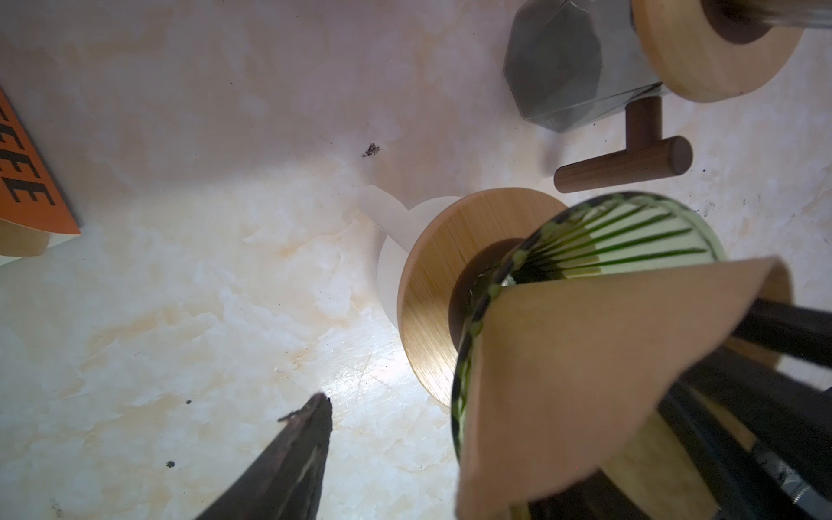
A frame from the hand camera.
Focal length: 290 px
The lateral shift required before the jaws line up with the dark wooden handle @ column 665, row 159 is 12.7 cm right.
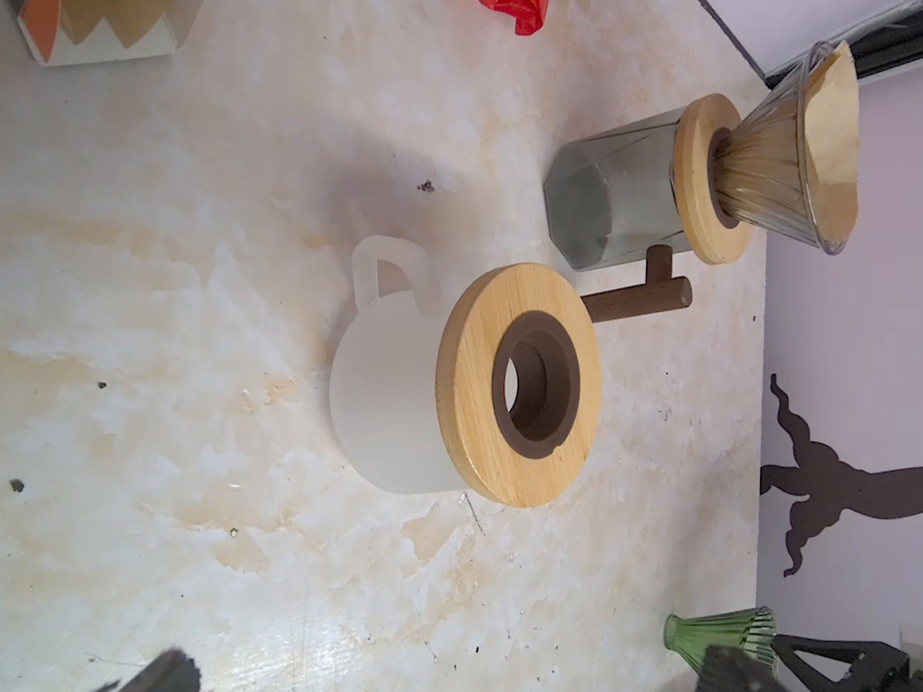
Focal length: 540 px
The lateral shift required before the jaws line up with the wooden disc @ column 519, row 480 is 3.4 cm right.
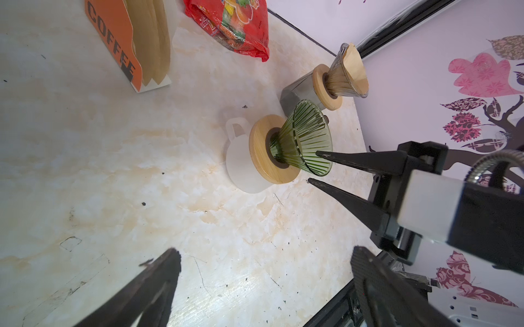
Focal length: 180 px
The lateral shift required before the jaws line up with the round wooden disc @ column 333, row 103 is 15.6 cm right.
